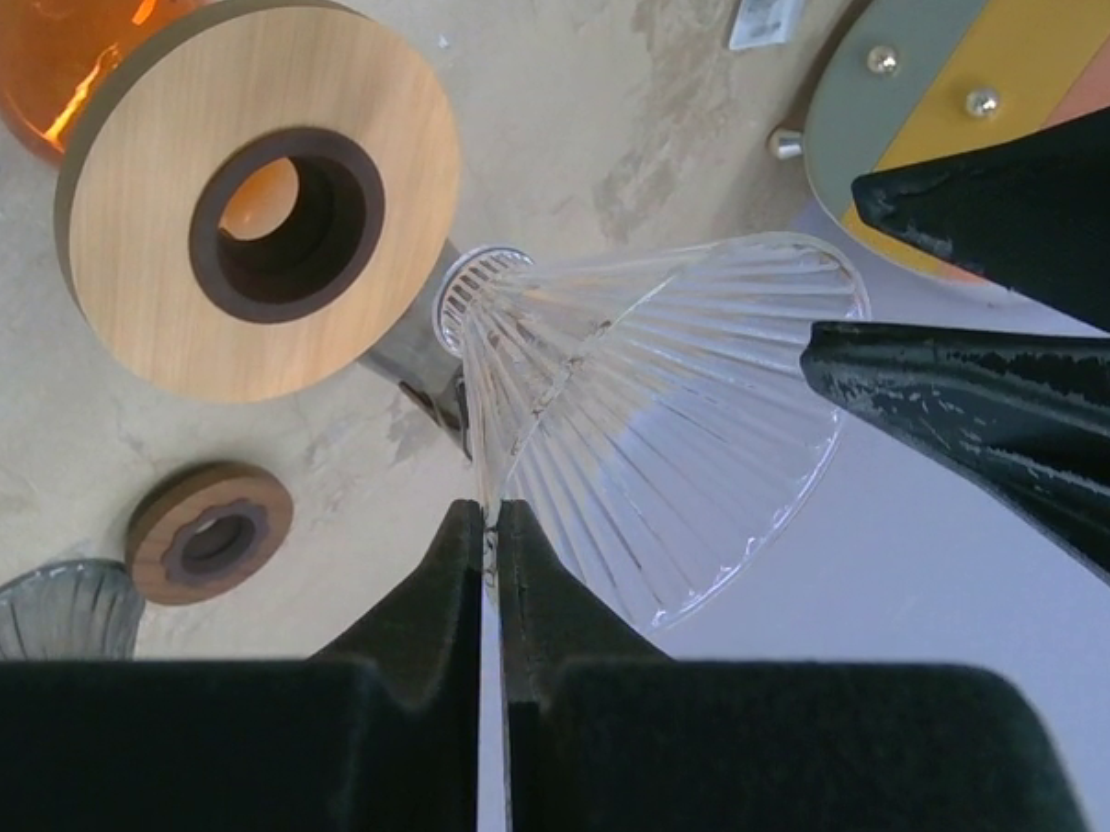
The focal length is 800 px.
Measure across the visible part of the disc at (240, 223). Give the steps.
Real size ≈ 11.4 cm
Edges: (160, 384), (347, 9)
Apparent size = √((347 - 160)² + (384 - 9)²) = 419 px
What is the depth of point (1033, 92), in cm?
52.9
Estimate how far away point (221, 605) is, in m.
0.552
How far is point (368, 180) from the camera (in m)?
0.234
